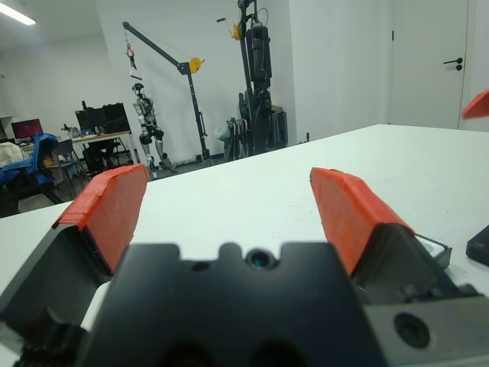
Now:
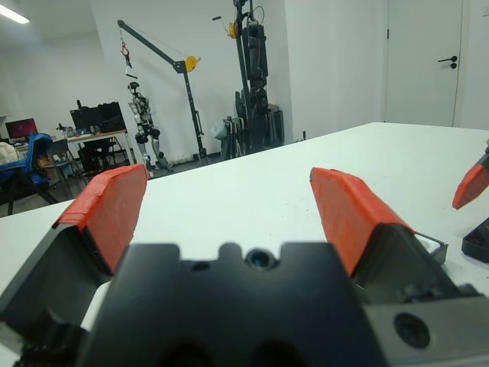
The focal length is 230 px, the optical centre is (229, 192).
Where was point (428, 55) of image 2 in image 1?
[433, 57]
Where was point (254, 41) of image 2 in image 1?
[258, 43]
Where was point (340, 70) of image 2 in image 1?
[344, 72]
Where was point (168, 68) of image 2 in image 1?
[172, 69]
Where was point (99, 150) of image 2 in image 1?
[104, 150]
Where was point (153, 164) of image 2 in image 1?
[156, 164]
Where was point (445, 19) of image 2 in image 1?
[450, 21]
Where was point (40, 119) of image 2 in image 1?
[45, 120]
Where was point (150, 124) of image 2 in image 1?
[154, 125]
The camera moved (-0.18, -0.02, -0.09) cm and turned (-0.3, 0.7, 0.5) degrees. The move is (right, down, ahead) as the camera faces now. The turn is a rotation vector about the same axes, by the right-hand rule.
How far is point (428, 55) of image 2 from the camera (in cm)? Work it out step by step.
In image 1: (433, 57)
Lens distortion: too large to triangulate
Depth by eye ≈ 189.1 cm
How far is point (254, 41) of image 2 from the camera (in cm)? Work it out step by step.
In image 1: (258, 43)
Lens distortion: small
With the camera's turn undone = (258, 43) rotated by (0.3, -0.7, -0.5) degrees = (254, 41)
Disparity in x = 254 - 254 = 0 px, too small to triangulate
Depth by eye ≈ 176.9 cm
